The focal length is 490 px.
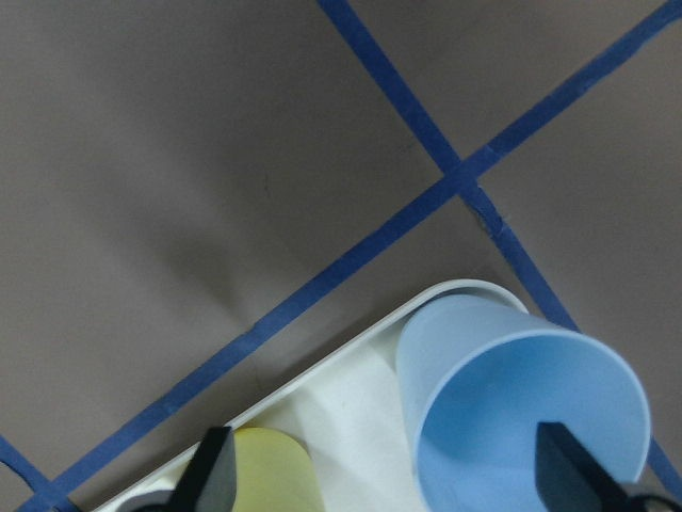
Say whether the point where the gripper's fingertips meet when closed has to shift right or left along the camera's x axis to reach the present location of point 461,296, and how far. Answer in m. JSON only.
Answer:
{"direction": "right", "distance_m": 0.040}

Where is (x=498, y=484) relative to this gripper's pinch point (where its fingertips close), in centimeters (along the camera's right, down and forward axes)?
(4.7, 2.9, 2.8)

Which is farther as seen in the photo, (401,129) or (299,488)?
(401,129)

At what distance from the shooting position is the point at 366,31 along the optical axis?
0.21 meters

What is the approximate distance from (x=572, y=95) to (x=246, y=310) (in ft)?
0.57

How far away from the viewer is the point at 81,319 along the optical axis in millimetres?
217

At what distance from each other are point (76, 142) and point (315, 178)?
0.10 metres

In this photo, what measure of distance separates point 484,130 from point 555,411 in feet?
0.40

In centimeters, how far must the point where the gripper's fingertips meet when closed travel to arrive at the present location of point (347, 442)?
8.3

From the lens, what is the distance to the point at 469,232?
8.93 inches

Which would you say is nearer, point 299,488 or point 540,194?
point 299,488

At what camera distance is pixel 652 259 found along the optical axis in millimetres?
238

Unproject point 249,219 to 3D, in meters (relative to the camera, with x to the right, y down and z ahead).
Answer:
(-0.041, -0.017, 0.216)

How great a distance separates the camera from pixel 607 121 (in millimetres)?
224

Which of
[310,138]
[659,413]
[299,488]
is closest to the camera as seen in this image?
[299,488]

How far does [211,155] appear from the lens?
21.0cm

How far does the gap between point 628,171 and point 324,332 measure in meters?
0.16

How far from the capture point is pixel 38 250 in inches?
8.27

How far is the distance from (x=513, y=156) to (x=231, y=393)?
16.8 centimetres

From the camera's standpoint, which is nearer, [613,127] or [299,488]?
[299,488]

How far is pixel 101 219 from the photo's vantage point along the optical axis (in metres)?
0.21

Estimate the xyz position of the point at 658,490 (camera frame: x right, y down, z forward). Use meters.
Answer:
(0.166, 0.123, 0.260)

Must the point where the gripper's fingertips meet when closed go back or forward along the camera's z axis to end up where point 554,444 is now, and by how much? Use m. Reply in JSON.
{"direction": "back", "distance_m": 0.028}

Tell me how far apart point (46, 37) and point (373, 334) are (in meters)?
0.18

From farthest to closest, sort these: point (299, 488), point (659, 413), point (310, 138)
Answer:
point (659, 413), point (310, 138), point (299, 488)

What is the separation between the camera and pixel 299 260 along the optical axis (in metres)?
0.22

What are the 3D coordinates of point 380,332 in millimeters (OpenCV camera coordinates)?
(17, 34, 228)
